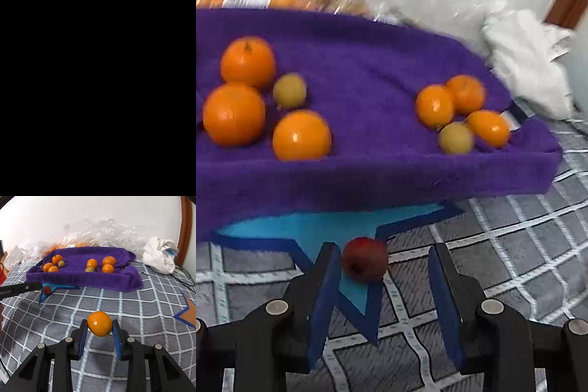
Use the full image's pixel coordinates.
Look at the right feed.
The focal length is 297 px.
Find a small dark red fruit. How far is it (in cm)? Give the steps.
Pixel: (365, 258)
Edges: (363, 237), (366, 282)
Size in pixels = √((366 - 363)² + (282 - 237)²) = 45 px
Physical size ≈ 2.2 cm
Depth = focal length × physical size / size in pixels = 297 × 2.2 / 45 = 14.5 cm
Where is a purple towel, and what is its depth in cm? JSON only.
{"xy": [332, 159], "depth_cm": 14.2}
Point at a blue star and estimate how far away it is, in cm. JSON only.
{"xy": [352, 227], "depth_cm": 16.1}
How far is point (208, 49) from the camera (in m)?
0.212
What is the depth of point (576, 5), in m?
0.497
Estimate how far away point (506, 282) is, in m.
0.169
